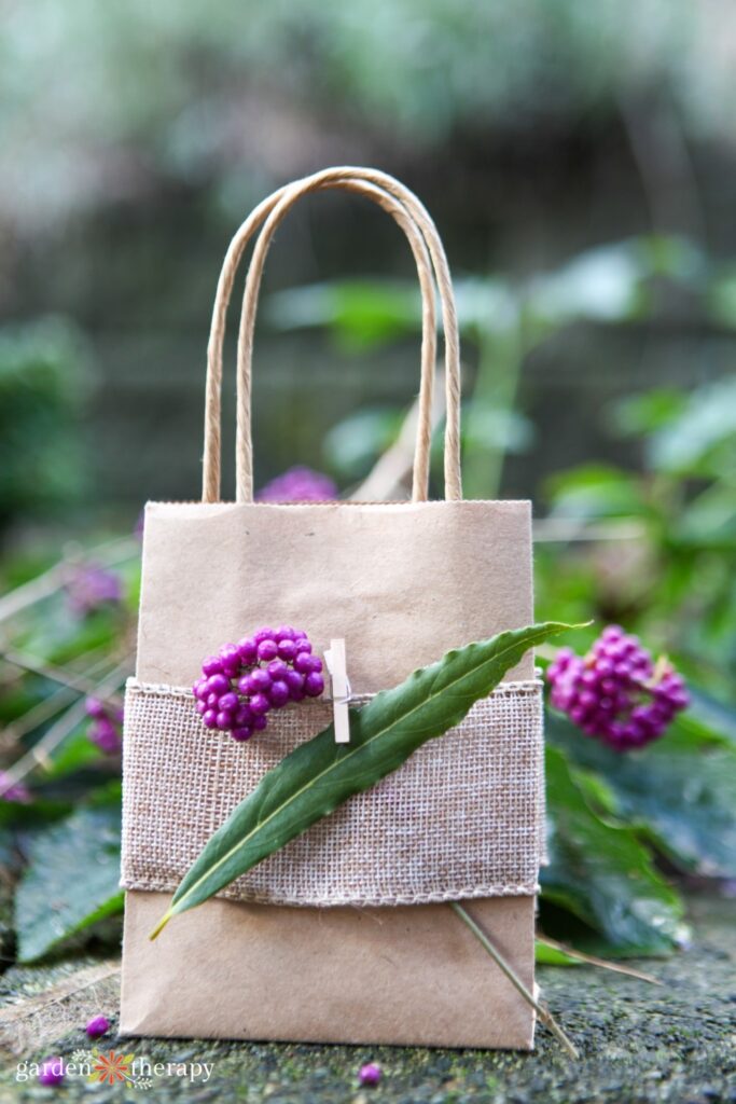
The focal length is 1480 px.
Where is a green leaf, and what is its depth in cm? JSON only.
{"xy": [353, 761], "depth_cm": 34.4}
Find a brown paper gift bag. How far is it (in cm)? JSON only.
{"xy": [385, 837], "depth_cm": 34.8}
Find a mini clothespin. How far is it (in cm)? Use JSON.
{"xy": [338, 690], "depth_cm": 34.5}
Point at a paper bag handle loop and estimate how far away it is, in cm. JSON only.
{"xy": [253, 283], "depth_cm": 36.5}
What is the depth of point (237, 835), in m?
0.34
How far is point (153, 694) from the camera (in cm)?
35.7
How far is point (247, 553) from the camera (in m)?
0.35
